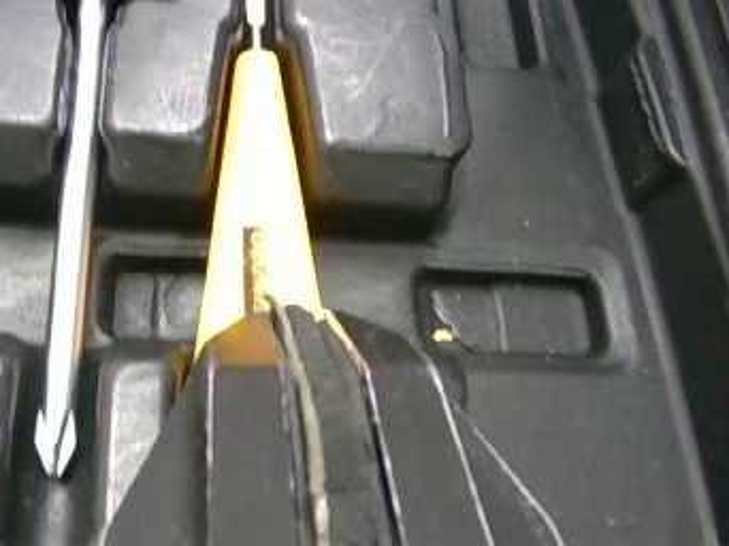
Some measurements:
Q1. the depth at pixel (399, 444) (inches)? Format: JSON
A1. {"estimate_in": 2.6}

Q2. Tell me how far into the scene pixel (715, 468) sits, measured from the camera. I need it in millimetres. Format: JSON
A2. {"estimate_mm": 114}

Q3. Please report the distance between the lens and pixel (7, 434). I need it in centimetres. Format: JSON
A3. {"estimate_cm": 8.6}

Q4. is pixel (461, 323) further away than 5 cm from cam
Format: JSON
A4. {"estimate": true}

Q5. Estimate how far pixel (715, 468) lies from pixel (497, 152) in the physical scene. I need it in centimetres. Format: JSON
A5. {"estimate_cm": 5.3}

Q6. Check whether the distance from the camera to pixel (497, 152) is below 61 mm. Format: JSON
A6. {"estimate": false}

